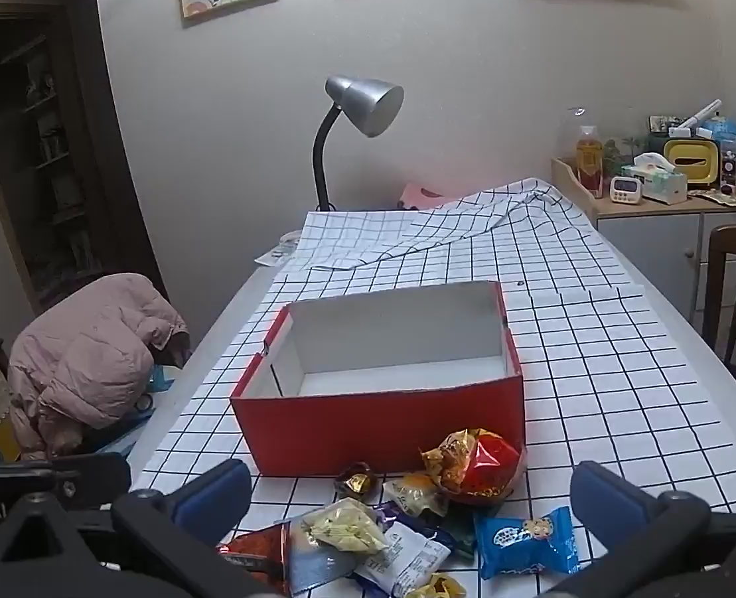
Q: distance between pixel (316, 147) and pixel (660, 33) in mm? Around 1034 millimetres
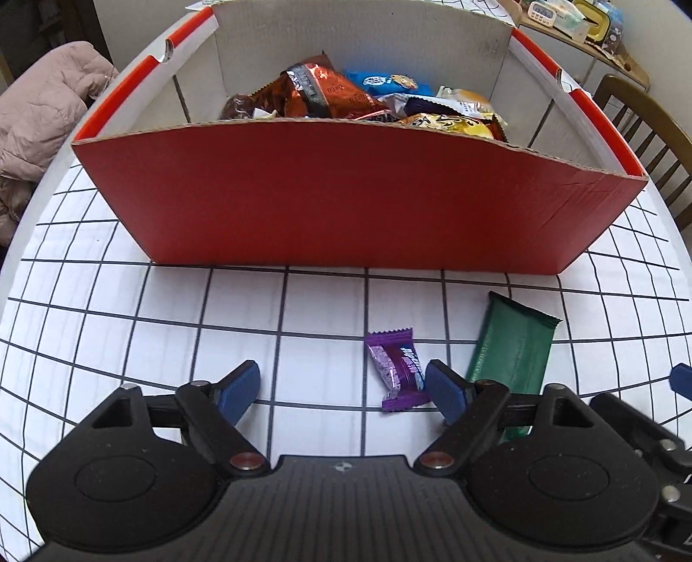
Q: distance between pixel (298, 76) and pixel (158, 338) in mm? Around 199 millimetres
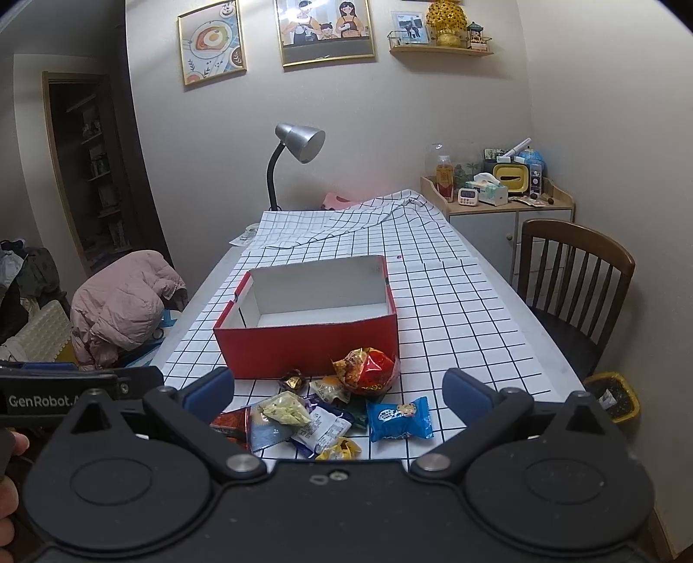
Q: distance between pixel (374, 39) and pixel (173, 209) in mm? Around 1192 millimetres
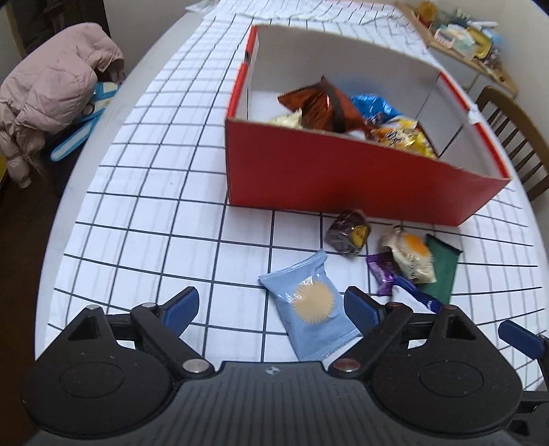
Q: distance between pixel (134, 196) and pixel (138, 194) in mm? Around 5 millimetres
